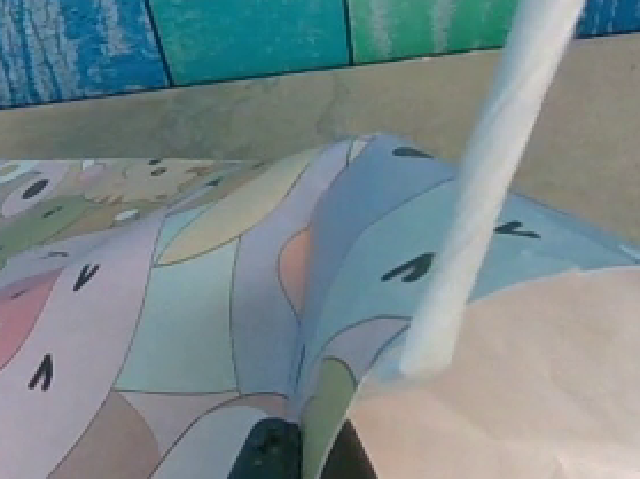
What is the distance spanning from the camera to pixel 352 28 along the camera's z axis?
442mm

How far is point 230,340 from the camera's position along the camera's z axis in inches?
6.29

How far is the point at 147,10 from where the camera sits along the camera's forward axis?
42.7cm

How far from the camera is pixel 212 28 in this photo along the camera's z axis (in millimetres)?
437

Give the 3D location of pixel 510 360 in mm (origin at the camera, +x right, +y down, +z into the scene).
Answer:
(31, 19, 148)

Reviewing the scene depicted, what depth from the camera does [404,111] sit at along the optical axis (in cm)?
41.9

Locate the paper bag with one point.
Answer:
[634,475]

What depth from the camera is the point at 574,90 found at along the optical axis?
16.41 inches

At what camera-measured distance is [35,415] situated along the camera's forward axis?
0.592 feet

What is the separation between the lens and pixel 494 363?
14.8 centimetres
